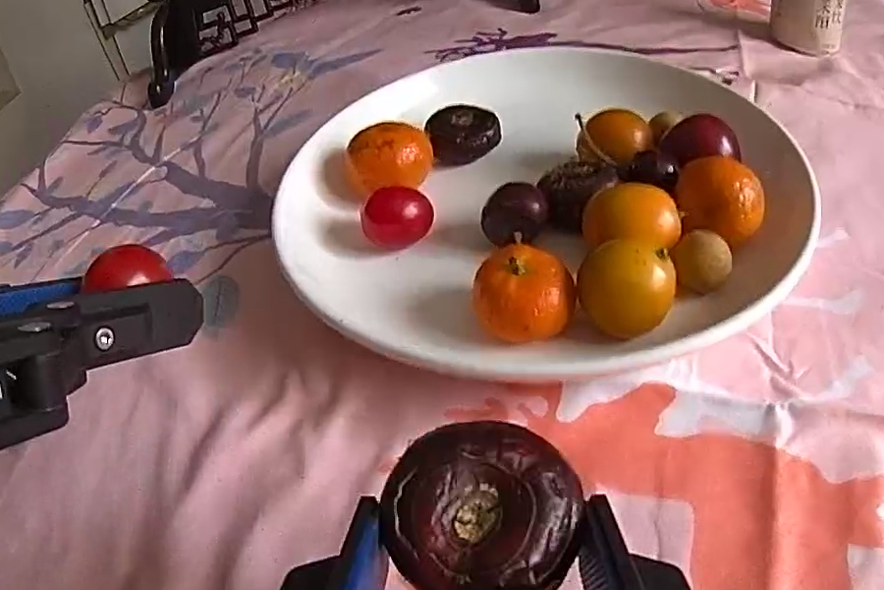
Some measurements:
Need depth of the red tomato at column 395, row 217 from the camera. Reply in plain English.
Answer:
In this image, the depth of the red tomato at column 395, row 217 is roughly 26.0 centimeters.
What's the red tomato at column 395, row 217's width? Reply in plain English.
Answer:
In reality, the red tomato at column 395, row 217 is 3.3 centimeters wide.
Of the white plate and the dark round chestnut-like fruit at column 482, row 506, which has the smaller depth? Reply in plain English.
Answer:
Between the white plate and the dark round chestnut-like fruit at column 482, row 506, the one that comes first in depth is the dark round chestnut-like fruit.
